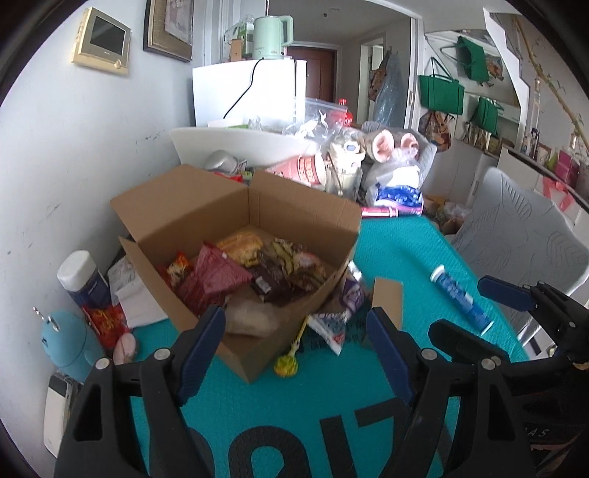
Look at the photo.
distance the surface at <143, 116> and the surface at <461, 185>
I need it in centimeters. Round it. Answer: 249 centimeters
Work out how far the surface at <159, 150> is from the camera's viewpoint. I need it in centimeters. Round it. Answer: 66 centimeters
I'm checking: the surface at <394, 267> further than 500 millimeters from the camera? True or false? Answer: false
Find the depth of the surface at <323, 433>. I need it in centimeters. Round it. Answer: 18 centimeters
